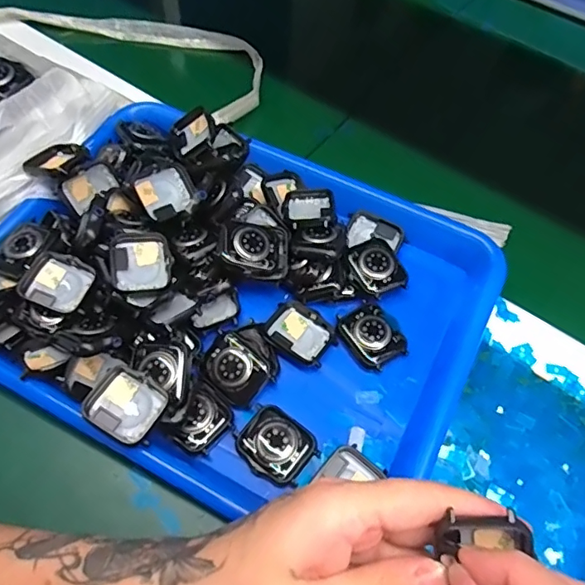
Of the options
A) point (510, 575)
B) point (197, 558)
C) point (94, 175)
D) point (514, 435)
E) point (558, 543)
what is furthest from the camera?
point (94, 175)

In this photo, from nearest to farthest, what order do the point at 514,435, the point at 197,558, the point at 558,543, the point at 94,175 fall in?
the point at 197,558 → the point at 558,543 → the point at 514,435 → the point at 94,175

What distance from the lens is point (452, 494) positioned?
0.21 m

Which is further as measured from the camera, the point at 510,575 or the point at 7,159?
the point at 7,159

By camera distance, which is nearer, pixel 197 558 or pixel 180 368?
pixel 197 558

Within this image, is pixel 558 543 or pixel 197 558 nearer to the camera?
pixel 197 558

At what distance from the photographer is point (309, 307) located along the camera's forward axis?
14.40 inches

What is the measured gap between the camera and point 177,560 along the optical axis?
0.22 m

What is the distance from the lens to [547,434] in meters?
0.33

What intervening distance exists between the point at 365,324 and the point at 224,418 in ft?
0.37

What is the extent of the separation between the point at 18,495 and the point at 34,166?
232 millimetres

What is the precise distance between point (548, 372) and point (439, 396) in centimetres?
9.2

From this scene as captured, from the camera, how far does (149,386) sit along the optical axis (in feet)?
1.02

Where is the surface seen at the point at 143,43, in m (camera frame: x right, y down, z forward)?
(-0.152, -0.254, 0.532)

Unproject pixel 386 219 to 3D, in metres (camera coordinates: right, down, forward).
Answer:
(0.071, -0.055, 0.393)

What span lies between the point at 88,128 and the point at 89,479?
26.5 cm

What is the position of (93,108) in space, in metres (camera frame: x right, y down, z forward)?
(-0.157, -0.145, 0.410)

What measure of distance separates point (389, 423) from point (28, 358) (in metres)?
0.23

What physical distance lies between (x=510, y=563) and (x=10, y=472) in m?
0.29

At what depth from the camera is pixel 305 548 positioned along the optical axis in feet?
0.65

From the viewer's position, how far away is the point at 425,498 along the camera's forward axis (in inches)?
8.21

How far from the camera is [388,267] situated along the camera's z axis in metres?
0.37

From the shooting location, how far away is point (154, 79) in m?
1.09
